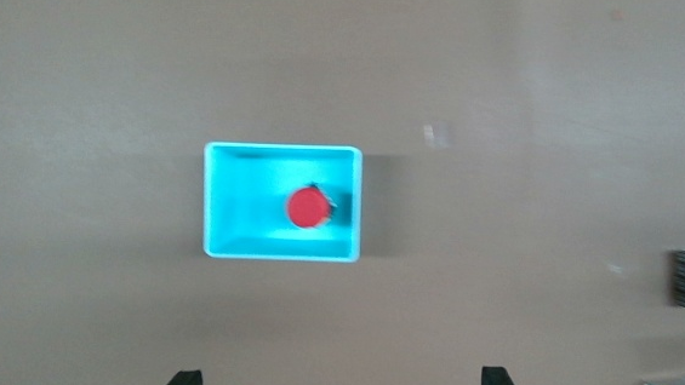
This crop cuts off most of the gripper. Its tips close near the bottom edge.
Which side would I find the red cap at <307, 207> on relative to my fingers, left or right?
left
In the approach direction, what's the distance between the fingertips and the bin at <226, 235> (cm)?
It's 31.7 centimetres.
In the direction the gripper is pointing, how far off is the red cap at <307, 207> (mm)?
Close to 275 millimetres.
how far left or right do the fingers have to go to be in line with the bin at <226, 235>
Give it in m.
Probably 0.142 metres to the left.
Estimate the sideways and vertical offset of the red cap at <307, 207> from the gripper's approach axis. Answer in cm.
You'd move 5.2 centimetres to the left and 3.4 centimetres up.
